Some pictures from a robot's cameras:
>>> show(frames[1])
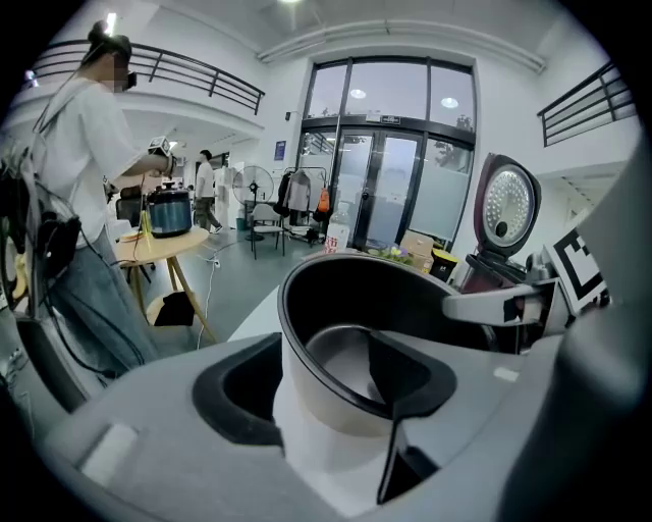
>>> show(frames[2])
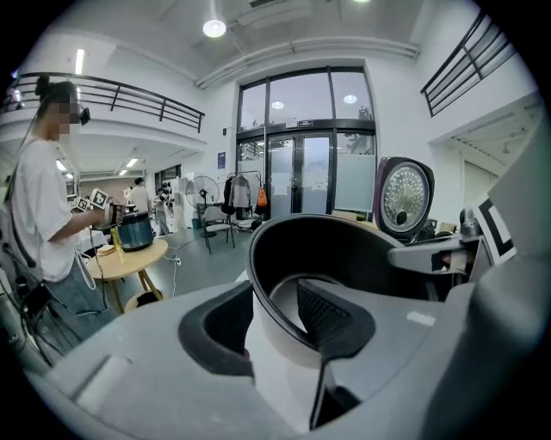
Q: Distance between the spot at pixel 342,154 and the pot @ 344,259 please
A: Around 3.13 metres.
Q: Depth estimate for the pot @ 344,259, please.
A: I'd say 0.17 metres.
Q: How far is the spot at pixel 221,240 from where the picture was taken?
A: 2.74 metres or so.
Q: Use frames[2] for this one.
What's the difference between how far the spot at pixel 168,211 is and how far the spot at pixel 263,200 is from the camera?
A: The spot at pixel 168,211 is farther by 1.44 metres.
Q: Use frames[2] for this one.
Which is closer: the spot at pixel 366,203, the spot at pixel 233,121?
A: That would be the spot at pixel 366,203.
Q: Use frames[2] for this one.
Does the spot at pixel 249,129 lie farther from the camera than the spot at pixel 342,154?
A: yes
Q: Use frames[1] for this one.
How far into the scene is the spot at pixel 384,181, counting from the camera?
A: About 2.62 metres from the camera.
